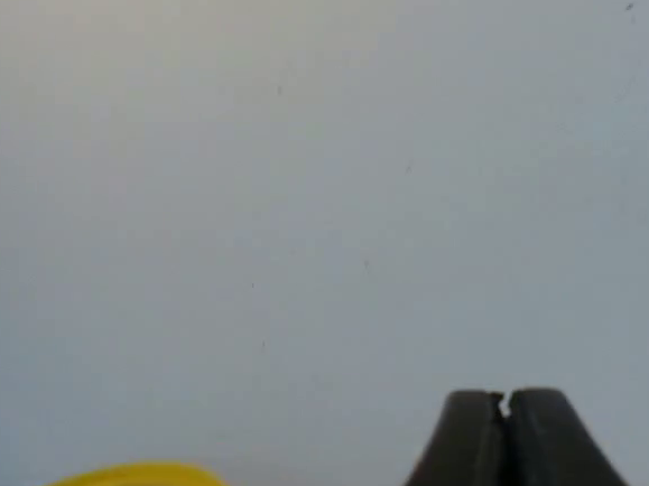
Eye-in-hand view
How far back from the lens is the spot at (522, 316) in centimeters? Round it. 64
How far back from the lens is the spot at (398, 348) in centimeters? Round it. 71
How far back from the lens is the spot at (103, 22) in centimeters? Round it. 75
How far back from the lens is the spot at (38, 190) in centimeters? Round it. 84
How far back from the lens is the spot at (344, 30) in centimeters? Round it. 65
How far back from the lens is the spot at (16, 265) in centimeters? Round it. 88
